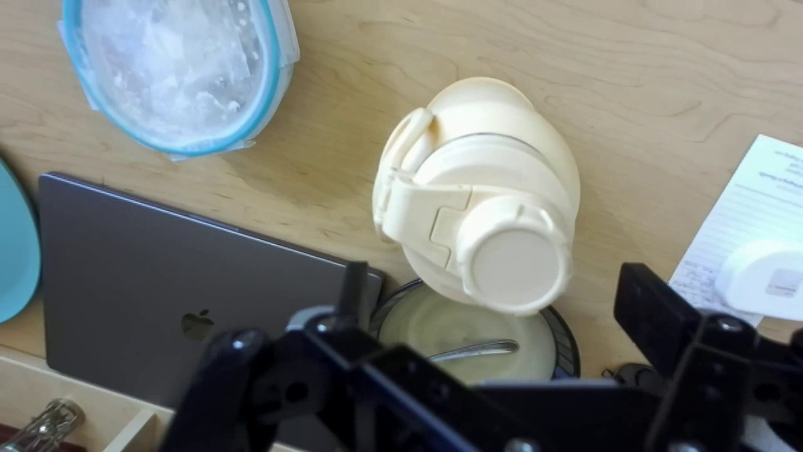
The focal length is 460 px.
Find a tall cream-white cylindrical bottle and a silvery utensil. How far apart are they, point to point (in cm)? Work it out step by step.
Tall cream-white cylindrical bottle: pixel (486, 189), depth ≈ 16.9 cm
Silvery utensil: pixel (477, 349), depth ≈ 45.3 cm
Offset in the image plane ≈ 14.1 cm
Depth offset = 45.3 - 16.9 = 28.4 cm
Distance = sqrt(offset in the image plane^2 + depth offset^2) = sqrt(14.1^2 + 28.4^2) = 31.7 cm
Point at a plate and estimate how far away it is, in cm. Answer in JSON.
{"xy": [15, 245], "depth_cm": 49.2}
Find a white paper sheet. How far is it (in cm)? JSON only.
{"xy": [753, 207], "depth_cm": 39.0}
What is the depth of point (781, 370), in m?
0.110
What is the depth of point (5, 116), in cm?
45.0
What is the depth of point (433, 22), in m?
0.372
